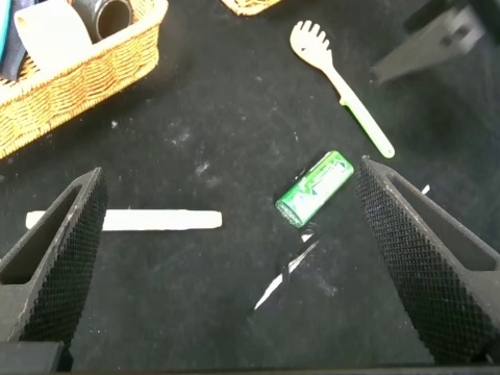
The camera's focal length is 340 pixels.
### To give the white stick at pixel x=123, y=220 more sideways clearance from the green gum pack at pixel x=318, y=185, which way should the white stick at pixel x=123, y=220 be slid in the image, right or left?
Left.

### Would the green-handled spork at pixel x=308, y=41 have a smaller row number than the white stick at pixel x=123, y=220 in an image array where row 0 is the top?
Yes.

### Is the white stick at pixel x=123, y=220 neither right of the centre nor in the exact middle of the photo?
Yes.

